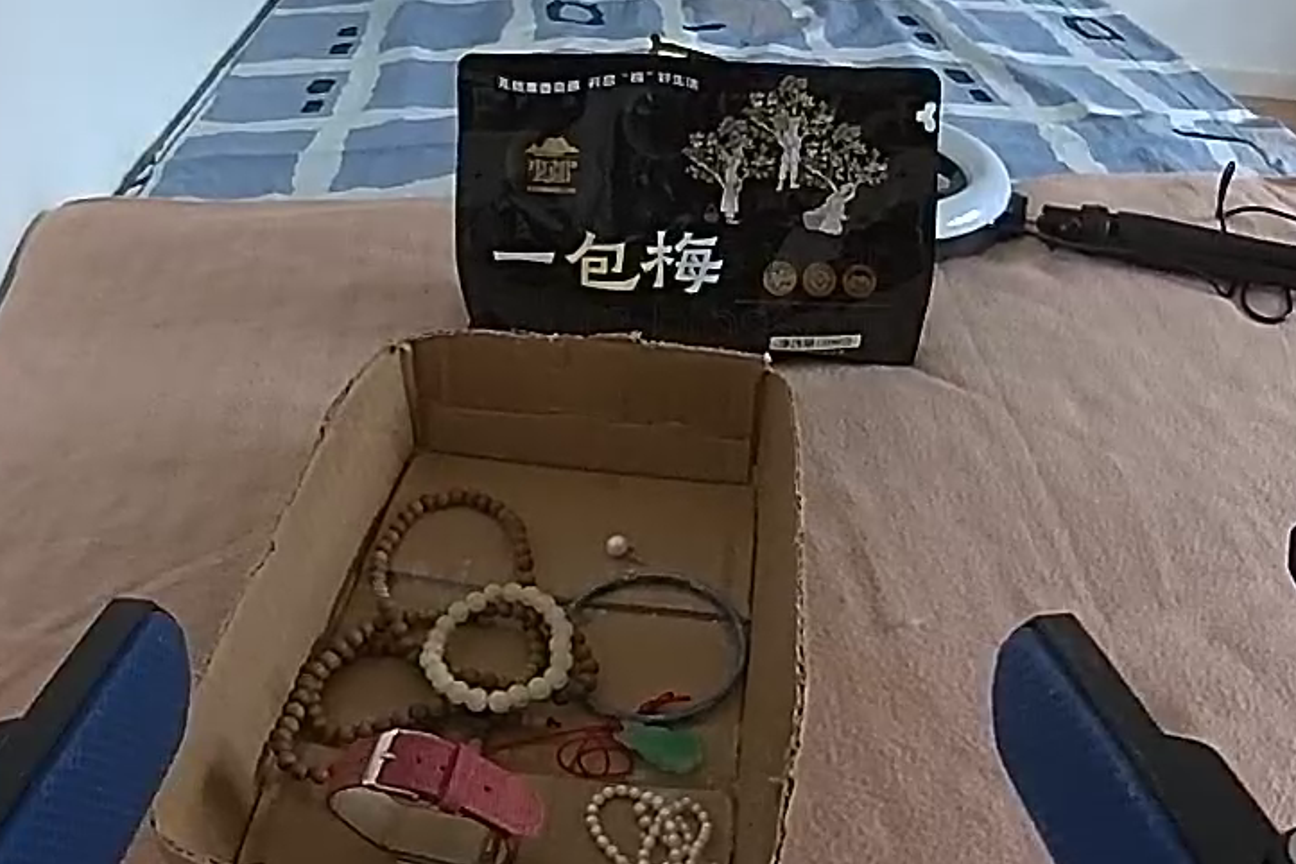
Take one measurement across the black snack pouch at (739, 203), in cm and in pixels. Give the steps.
Actual span ≈ 23.3 cm
Opposite edges: (458, 182), (933, 218)
Span in pixels = √((933 - 458)² + (218 - 182)²) = 476 px
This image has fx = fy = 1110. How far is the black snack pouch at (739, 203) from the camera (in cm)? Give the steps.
Depth = focal length × actual span / span in pixels = 1110 × 23.3 / 476 = 54.3 cm
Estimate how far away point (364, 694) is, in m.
0.374
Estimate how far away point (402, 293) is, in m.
0.612
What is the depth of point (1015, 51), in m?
1.049
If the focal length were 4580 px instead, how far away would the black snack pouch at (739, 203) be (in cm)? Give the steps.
Depth = focal length × actual span / span in pixels = 4580 × 23.3 / 476 = 224.2 cm
